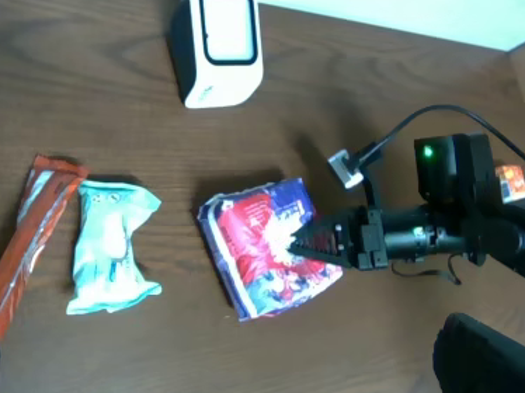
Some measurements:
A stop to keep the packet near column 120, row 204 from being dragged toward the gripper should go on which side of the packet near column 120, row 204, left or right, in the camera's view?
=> right
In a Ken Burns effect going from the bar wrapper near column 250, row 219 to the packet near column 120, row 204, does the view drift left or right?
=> left
